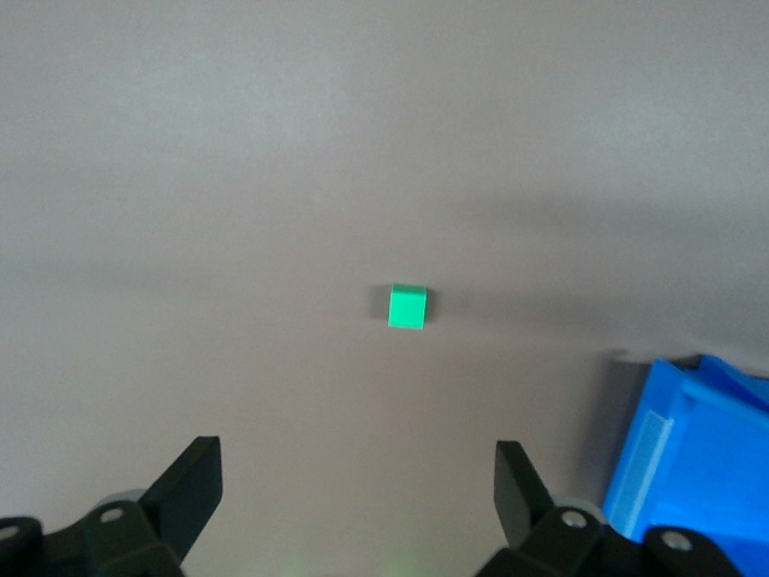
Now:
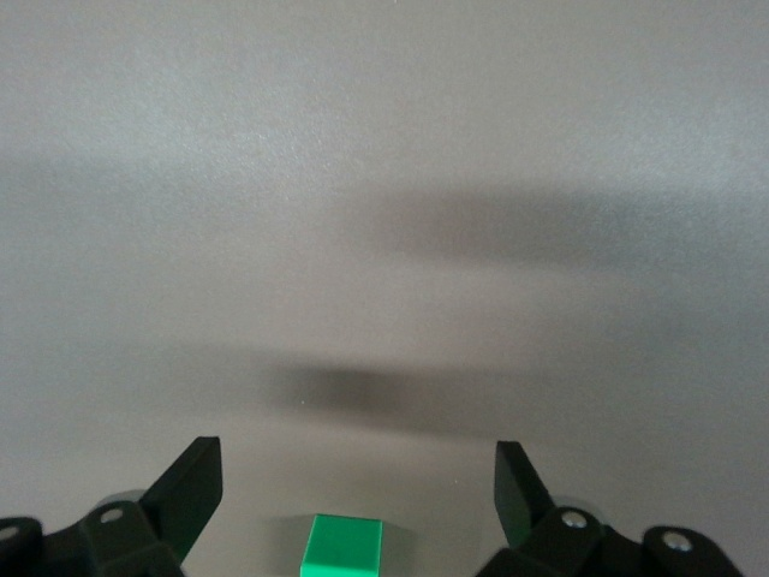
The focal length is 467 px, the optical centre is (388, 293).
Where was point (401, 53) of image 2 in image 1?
[448, 59]
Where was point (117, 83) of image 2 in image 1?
[319, 72]
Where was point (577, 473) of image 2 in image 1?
[527, 259]
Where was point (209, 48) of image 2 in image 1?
[362, 57]
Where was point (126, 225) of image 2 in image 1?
[318, 139]
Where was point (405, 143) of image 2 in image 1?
[448, 100]
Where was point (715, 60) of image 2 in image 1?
[583, 63]
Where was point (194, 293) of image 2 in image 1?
[348, 172]
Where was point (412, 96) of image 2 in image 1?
[452, 79]
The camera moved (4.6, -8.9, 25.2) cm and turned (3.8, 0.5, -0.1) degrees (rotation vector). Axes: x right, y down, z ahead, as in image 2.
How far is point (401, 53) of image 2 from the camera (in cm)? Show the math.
Same point in image 1: (448, 59)
Lens distortion: small
Corrected for the turn = (448, 59) rotated by (-3.8, -0.5, 0.1) degrees = (442, 97)
Shift in y = 97 - 53 = 44 px
Pixels from centre = 97 - 293 = -196 px
Depth = (focal length * move down - pixels from centre * move ahead) / shift = (467 * (-8.9) - (-196) * 25.2) / 44 = (-4156.3 - (-4939.2)) / 44 = 782.9 / 44 = 17.8 cm
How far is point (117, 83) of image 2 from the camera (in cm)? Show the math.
Same point in image 1: (319, 72)
Lens distortion: small
Corrected for the turn = (319, 72) rotated by (-3.8, -0.5, 0.1) degrees = (317, 108)
Shift in x = 317 - 117 = 200 px
Pixels from centre = 317 - 388 = -71 px
Depth = (focal length * move right - pixels from centre * move ahead) / shift = (467 * 4.6 - (-71) * 25.2) / 200 = (2148.2 - (-1789.2)) / 200 = 3937.4 / 200 = 19.7 cm
